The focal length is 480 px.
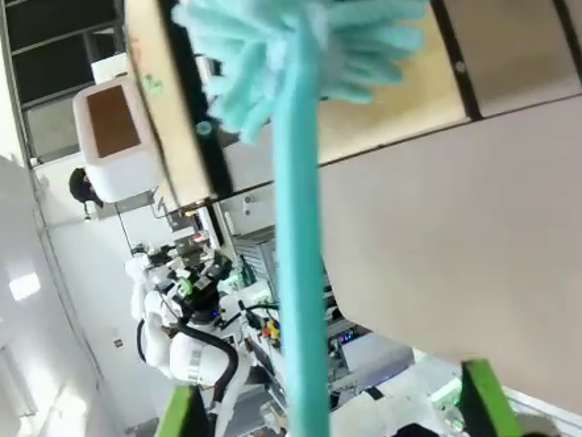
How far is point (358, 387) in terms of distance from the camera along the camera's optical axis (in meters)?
2.47

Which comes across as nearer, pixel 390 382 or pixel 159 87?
pixel 159 87

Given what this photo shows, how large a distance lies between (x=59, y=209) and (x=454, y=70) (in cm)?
613.3

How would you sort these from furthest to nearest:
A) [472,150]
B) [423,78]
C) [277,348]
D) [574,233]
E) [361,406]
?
[277,348], [361,406], [472,150], [574,233], [423,78]

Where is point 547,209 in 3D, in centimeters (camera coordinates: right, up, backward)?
(26.8, 1.1, -44.9)

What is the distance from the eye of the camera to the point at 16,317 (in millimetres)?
3612

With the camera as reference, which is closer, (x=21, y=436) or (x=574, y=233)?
(x=574, y=233)

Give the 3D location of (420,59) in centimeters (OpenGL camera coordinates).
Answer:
(9.5, 11.8, -32.9)

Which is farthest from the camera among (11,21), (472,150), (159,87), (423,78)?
(11,21)

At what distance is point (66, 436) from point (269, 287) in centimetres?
272.5

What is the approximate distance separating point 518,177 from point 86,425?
197.51 inches

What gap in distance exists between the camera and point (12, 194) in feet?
15.18

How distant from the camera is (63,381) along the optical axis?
4237 millimetres

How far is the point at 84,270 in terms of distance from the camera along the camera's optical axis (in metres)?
5.74

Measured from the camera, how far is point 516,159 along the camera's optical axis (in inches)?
18.48

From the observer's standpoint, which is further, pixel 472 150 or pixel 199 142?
pixel 472 150

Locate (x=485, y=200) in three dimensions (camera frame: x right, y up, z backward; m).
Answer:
(0.234, 0.023, -0.542)

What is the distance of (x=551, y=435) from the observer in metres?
0.10

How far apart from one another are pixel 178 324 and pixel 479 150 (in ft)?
2.26

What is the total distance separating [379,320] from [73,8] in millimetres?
6032

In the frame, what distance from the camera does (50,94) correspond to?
5.44m

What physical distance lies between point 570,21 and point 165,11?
33.8cm

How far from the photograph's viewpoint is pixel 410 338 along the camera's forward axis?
2.744 feet
